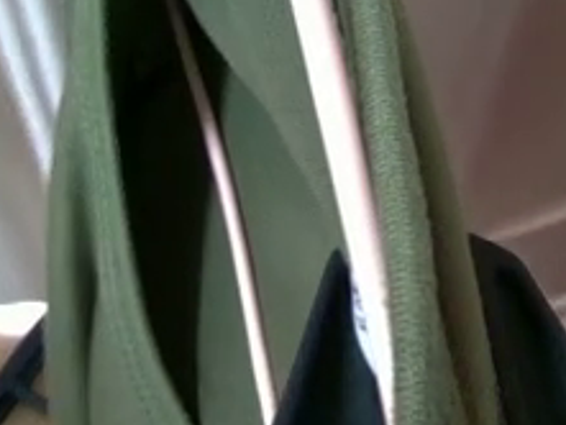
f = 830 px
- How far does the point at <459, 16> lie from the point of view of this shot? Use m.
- approximately 0.433 m
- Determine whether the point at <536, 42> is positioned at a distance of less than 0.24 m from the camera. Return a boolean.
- false
